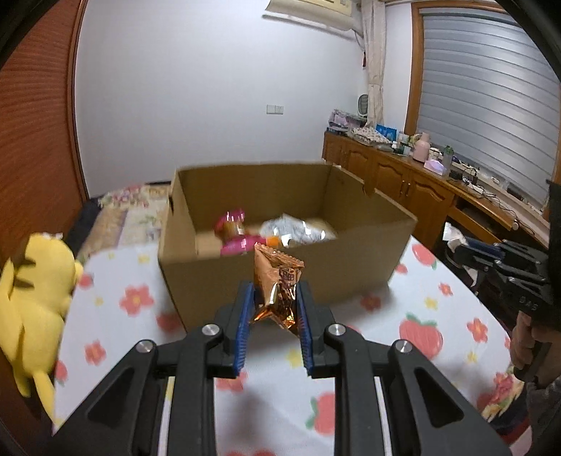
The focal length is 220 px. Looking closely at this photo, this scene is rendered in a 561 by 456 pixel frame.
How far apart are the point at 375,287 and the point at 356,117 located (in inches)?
82.03

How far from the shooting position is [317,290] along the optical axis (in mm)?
246

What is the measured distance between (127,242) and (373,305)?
2.673 ft

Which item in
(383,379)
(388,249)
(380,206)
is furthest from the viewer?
(380,206)

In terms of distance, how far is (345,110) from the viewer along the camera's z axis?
212.5 cm

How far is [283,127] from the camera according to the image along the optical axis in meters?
2.017

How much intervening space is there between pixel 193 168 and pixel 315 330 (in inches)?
13.28

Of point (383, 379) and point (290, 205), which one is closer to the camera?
point (383, 379)

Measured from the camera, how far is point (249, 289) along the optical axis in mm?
106

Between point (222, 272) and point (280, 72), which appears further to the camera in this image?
point (280, 72)

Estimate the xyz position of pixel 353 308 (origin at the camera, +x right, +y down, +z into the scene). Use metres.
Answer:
(0.101, 0.110, 0.279)

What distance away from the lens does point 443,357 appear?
0.198 m

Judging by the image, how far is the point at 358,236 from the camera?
0.710 ft

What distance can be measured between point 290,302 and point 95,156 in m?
2.234

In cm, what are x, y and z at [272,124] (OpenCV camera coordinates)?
(-7.2, -99.2, 196.3)

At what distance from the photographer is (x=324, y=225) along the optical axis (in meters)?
0.458

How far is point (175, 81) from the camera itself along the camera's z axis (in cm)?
139.8
